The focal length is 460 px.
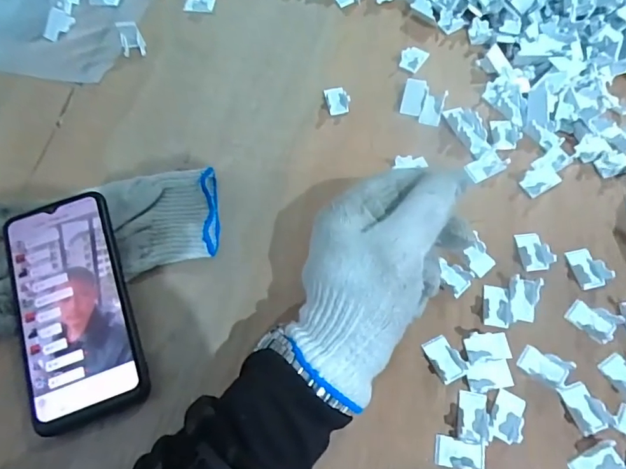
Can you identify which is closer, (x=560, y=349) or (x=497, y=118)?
(x=560, y=349)

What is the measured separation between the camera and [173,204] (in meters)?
0.363

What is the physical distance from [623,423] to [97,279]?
0.368 meters

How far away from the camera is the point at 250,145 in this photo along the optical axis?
399 mm

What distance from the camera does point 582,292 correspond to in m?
0.330

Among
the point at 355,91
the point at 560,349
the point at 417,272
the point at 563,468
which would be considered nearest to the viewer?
the point at 417,272

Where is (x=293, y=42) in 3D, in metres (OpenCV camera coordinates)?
(-0.019, -0.186, 0.443)

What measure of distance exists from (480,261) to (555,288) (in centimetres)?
5.5

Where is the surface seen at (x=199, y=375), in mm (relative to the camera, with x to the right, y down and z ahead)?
(-78, 98, 315)

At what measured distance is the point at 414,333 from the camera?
326 millimetres

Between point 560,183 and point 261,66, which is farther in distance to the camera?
point 261,66

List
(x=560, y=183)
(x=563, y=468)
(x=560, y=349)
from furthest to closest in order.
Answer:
1. (x=560, y=183)
2. (x=560, y=349)
3. (x=563, y=468)

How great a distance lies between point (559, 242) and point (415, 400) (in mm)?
164

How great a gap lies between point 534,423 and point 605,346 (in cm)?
7.6

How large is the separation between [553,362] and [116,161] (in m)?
0.374

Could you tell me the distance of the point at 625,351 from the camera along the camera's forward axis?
0.314 m

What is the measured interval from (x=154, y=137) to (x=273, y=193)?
0.124 meters

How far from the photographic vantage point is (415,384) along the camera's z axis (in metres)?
0.310

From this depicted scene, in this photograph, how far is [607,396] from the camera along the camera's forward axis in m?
0.302

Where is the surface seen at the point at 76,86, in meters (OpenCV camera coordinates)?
(-0.225, -0.141, 0.435)

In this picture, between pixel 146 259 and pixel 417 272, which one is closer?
pixel 417 272

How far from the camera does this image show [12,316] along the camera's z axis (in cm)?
32.3

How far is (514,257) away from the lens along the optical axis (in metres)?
0.343
